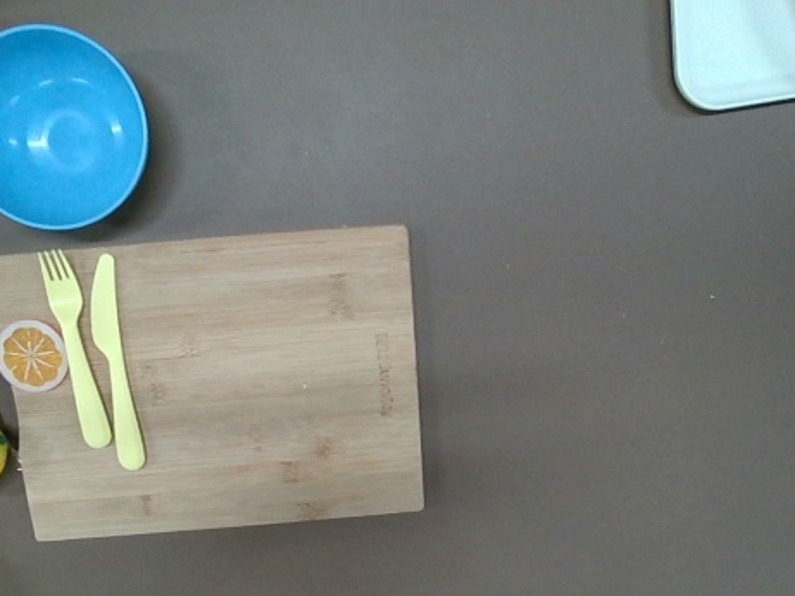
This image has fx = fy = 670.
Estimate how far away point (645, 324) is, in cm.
55.4
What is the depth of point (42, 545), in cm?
57.1
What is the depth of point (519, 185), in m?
0.528
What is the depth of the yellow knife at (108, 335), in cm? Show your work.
Actual span ≈ 16.6 cm
Edges: (97, 263), (130, 469)
Span in pixels = √((130 − 97)² + (469 − 263)²) = 209 px
Distance = focal length × actual span ÷ span in pixels = 670 × 16.6 ÷ 209 = 53.2 cm
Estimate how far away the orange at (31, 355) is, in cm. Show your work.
Actual span ≈ 5.6 cm
Edges: (31, 321), (31, 391)
Span in pixels = 391 − 321 = 70 px
Distance = focal length × actual span ÷ span in pixels = 670 × 5.6 ÷ 70 = 53.6 cm
